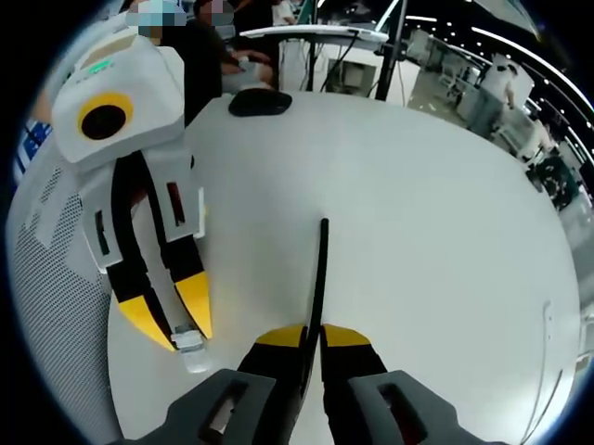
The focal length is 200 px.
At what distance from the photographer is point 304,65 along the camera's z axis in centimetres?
104.6

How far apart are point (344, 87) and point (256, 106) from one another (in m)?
2.318

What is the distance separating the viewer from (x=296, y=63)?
1039 mm

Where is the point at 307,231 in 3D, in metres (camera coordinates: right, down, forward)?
(0.002, 0.000, 0.159)

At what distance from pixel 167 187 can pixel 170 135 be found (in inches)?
1.18

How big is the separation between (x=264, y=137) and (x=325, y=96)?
0.582 feet

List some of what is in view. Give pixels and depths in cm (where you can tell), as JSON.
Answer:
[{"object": "cable", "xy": [320, 269]}, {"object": "desk", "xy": [445, 233], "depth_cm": 16.6}]

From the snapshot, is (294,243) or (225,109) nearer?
(294,243)

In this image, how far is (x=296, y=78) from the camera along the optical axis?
1.151 meters

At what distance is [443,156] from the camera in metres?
0.239

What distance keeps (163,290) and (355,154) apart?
239 mm

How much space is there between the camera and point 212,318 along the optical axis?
11.9 centimetres

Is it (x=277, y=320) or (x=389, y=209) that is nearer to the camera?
(x=277, y=320)

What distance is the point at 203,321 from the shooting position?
10.2 centimetres

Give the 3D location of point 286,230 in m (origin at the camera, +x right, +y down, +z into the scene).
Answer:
(-0.016, 0.000, 0.158)

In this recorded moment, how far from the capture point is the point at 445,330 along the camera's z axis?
0.117 m

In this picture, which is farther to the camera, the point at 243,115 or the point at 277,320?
the point at 243,115

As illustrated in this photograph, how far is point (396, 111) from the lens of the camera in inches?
11.82
